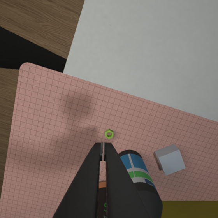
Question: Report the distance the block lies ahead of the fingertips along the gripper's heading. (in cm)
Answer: Roughly 9.6 cm

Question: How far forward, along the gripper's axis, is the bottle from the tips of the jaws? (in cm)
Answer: Roughly 3.3 cm

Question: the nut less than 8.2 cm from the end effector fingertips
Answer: No

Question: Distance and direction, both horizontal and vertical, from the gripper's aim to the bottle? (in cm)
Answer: 5.7 cm to the right and 7.8 cm down

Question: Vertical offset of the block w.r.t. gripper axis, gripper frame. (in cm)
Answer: 8.6 cm down

